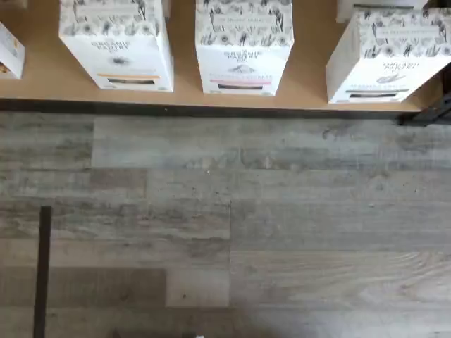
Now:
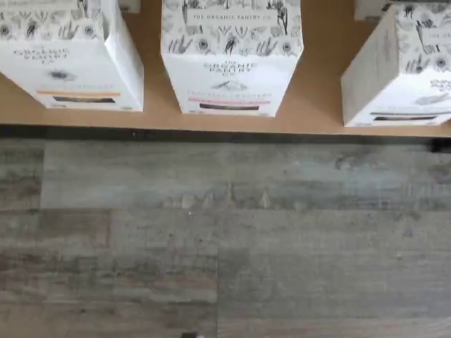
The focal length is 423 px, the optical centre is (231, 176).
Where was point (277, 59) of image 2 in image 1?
[276, 49]
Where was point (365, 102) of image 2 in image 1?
[340, 82]
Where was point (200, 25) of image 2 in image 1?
[222, 25]
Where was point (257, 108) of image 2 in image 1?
[261, 88]
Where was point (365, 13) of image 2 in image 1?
[344, 17]
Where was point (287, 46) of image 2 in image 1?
[282, 39]
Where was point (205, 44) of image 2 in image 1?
[225, 38]
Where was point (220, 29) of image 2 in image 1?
[236, 28]
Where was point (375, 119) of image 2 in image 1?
[350, 96]
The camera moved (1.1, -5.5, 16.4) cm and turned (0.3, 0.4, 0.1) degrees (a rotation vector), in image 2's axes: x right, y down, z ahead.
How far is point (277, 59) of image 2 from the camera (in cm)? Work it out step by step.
Same point in image 1: (276, 49)
Lens distortion: small
Without the rotation = (276, 49) rotated by (-0.3, -0.4, -0.1) degrees = (273, 51)
Disparity in y = 51 − 59 = -8 px, too small to triangulate
Estimated depth ≈ 37.0 cm
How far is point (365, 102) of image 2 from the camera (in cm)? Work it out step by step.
Same point in image 1: (340, 82)
Lens distortion: small
Without the rotation = (340, 82) rotated by (-0.3, -0.4, -0.1) degrees = (337, 84)
Disparity in x = 337 − 365 = -28 px
Pixels from centre = 337 − 231 = 106 px
Depth = (focal length × move right − pixels from centre × move ahead) / disparity = (423 × 1.1 − 106 × 16.4) / (-28) = (465.3 − 1738.4) / (-28) = -1273.1 / (-28) = 45.5 cm
